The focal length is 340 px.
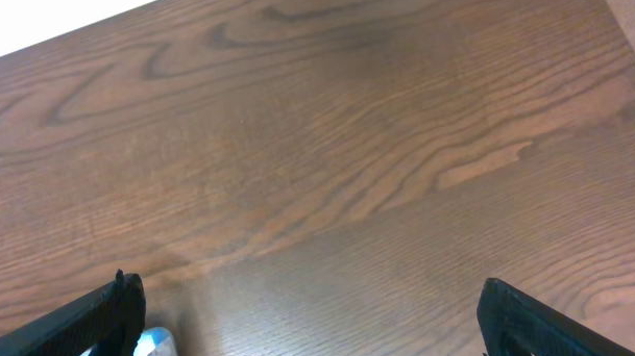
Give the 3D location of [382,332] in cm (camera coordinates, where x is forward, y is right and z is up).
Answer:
(36.5, 7.0, -16.8)

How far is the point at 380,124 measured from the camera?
0.40 m

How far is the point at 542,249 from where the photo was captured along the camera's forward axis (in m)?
0.37

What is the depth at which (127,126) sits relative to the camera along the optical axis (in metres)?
0.41

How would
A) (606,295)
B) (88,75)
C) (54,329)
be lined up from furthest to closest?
(88,75)
(606,295)
(54,329)

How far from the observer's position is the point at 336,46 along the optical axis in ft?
1.36

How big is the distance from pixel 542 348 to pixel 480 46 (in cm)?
42.0

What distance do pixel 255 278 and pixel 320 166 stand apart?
0.15 meters

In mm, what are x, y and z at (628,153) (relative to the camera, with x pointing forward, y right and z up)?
(386, 351, 28)

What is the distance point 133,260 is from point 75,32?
0.999 ft

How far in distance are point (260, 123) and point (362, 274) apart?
0.21 m

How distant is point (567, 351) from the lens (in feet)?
0.21

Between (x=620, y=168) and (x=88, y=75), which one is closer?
(x=620, y=168)

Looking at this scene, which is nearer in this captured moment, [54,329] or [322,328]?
[54,329]

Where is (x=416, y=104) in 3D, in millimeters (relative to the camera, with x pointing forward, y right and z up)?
(401, 116, 86)

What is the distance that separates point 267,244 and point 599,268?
36.3 centimetres

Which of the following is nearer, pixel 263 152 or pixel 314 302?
pixel 314 302

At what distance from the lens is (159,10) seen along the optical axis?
16.88 inches

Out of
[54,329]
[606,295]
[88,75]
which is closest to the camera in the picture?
[54,329]

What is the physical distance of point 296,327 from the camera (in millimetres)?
368

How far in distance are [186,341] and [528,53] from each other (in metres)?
0.52

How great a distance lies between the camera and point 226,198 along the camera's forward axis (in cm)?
39.1

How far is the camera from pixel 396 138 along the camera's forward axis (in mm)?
395
